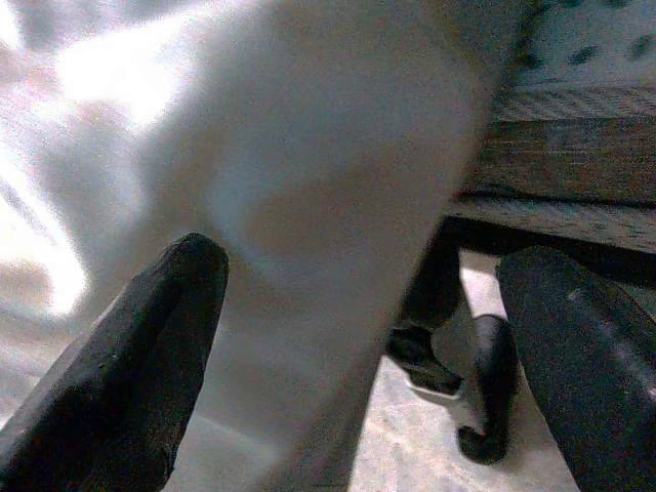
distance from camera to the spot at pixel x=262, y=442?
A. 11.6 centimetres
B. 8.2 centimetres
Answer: A
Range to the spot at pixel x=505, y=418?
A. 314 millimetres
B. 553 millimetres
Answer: B
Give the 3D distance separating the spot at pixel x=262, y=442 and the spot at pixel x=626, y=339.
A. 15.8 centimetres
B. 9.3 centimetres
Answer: B
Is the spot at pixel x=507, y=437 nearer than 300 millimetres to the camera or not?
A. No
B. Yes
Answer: A
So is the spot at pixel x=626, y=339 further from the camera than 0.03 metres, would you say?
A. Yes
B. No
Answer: A
